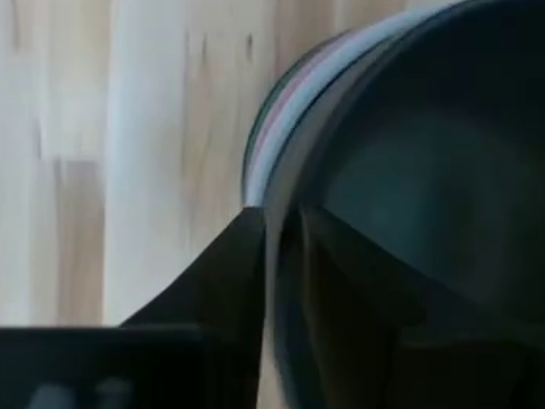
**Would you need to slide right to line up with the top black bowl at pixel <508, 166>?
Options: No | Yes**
Yes

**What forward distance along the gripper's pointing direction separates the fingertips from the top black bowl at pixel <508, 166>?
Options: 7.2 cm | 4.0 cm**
7.2 cm

